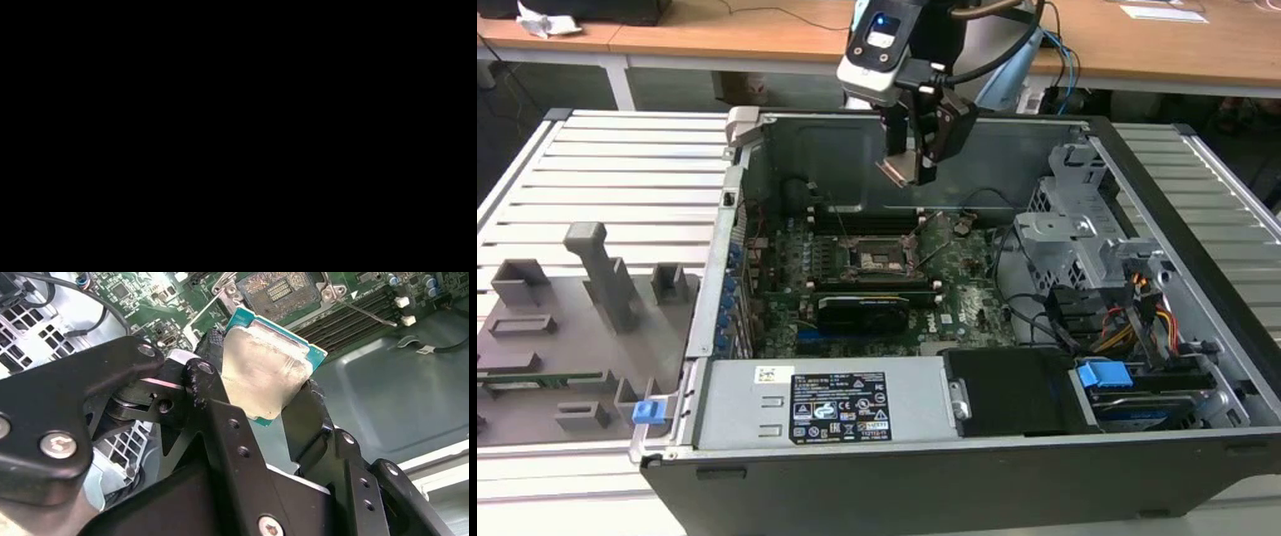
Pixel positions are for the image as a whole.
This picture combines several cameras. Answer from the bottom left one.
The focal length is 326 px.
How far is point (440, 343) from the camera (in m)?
0.267
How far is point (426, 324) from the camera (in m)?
0.290
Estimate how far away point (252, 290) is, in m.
0.282
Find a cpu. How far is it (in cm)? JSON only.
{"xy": [264, 372], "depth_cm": 14.4}
